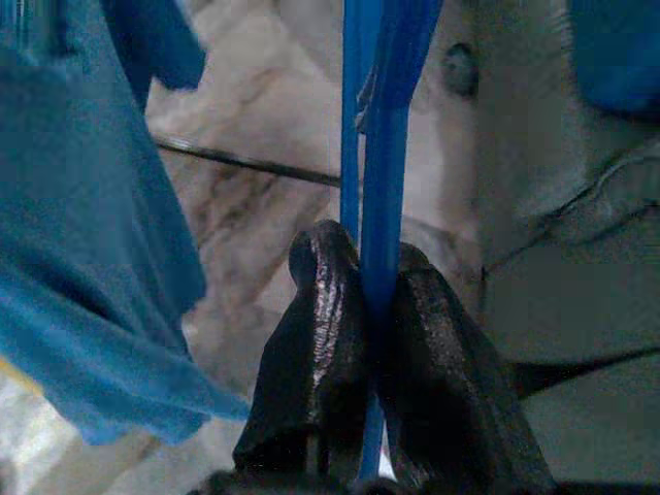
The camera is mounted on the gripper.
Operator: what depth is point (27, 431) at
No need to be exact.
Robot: about 0.65 m
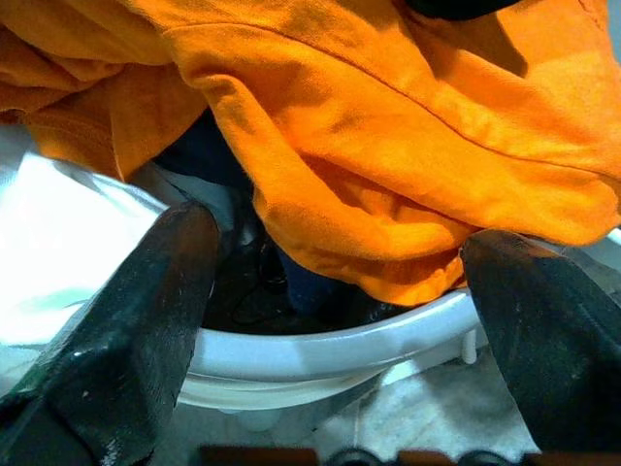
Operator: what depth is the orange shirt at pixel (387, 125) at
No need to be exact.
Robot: about 0.14 m
